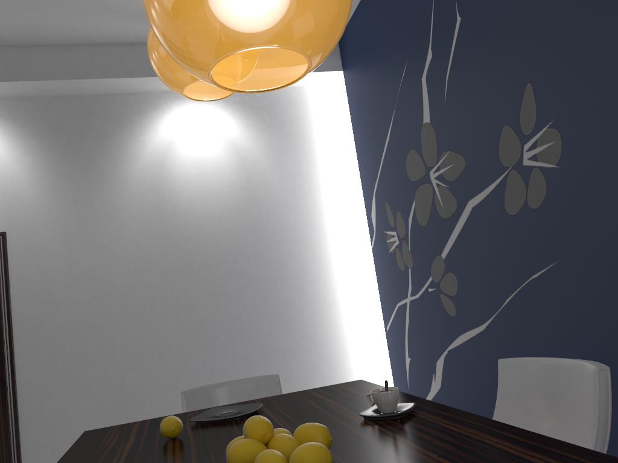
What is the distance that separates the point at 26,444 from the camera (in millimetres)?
4101

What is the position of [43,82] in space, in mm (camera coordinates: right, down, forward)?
(-2137, -1204, 4312)

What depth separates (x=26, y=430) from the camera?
162 inches

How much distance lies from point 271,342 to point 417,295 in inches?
56.8

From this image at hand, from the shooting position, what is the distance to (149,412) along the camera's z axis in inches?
171

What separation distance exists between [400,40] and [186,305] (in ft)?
8.88

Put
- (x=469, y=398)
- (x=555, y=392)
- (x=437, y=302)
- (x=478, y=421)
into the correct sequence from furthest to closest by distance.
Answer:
1. (x=437, y=302)
2. (x=469, y=398)
3. (x=555, y=392)
4. (x=478, y=421)

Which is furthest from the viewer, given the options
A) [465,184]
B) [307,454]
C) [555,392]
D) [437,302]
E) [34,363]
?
[34,363]

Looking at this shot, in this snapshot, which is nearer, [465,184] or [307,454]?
[307,454]

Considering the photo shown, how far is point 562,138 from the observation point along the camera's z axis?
2.33 m

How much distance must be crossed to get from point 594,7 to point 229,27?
74.3 inches

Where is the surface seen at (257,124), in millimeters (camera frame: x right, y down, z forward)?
(-478, -993, 4961)

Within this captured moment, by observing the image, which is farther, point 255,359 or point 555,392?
point 255,359

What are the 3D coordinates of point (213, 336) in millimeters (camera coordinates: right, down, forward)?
(-809, 891, 4555)

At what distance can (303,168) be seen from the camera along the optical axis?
4992 millimetres

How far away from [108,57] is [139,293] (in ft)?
6.50

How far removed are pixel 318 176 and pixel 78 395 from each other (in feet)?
9.04

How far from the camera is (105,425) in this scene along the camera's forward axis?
4.25 m

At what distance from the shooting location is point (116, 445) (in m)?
1.68

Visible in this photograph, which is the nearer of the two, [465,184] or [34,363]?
[465,184]

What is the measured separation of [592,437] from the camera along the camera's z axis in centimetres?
169

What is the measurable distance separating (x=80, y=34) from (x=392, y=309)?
3.34 metres

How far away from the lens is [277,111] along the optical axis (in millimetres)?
5030
